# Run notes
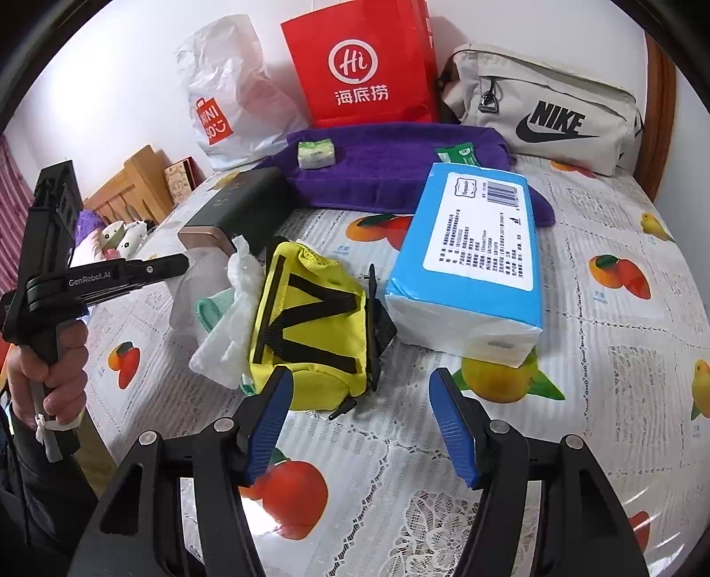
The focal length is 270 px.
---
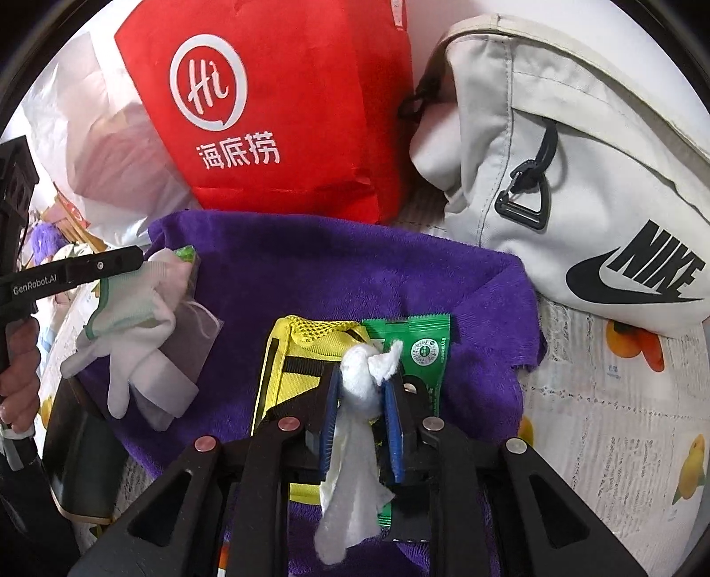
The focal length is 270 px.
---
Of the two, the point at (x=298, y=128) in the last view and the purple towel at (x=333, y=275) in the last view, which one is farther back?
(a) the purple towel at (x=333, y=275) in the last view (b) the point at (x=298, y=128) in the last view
(a)
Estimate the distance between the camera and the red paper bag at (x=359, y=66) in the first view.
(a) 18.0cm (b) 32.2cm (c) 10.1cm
(b)
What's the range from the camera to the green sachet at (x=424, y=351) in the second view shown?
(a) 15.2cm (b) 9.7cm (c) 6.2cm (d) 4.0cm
(a)
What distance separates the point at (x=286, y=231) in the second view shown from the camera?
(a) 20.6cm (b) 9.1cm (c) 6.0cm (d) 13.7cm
(a)
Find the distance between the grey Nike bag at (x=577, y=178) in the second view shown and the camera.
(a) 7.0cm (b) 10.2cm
(b)
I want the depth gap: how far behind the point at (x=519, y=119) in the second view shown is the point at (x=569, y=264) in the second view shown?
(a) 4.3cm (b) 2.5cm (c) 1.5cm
(b)
